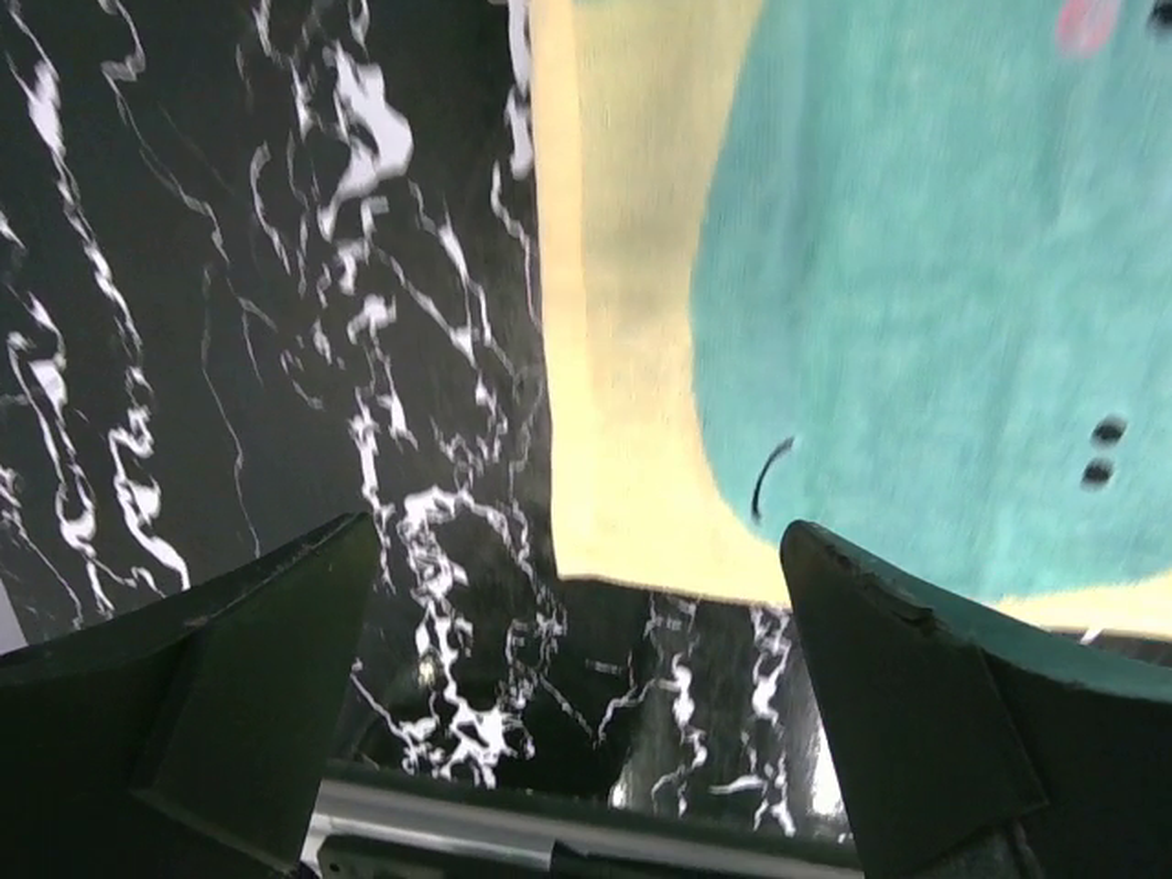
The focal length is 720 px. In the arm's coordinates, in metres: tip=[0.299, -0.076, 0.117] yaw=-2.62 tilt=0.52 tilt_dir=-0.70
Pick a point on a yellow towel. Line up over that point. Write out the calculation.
Yellow towel: at (632, 74)
Going straight down, the gripper lands at: (642, 389)
Offset right in the image ≈ -0.006 m
Offset up in the image ≈ 0.098 m
Image right, in the arm's axes = (cos(yaw), sin(yaw)) = (cos(-2.62), sin(-2.62)) = (-0.867, -0.498)
Image up, in the arm's axes = (-sin(yaw), cos(yaw)) = (0.498, -0.867)
Move = offset right × image right + offset up × image up = -0.006 × (-0.867, -0.498) + 0.098 × (0.498, -0.867) = (0.054, -0.082) m
Goal = tip + move = (0.299, -0.076) + (0.054, -0.082) = (0.353, -0.158) m
Length of the move = √(0.054² + (-0.082)²) = 0.098 m
Lined up before moving (within 0.02 m)? 0.098 ≥ 0.02, so no
